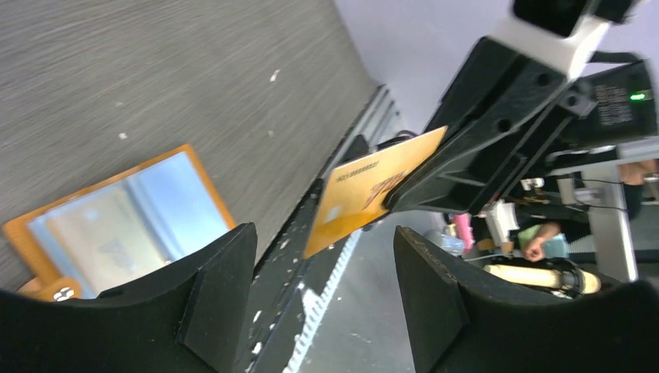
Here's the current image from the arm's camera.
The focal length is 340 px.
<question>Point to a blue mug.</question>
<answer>no blue mug in this image</answer>
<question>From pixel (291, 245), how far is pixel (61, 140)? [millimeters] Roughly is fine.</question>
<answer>268 mm</answer>
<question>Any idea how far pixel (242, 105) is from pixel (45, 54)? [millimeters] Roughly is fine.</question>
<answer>194 mm</answer>
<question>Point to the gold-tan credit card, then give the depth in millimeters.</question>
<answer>(373, 186), 159 mm</answer>
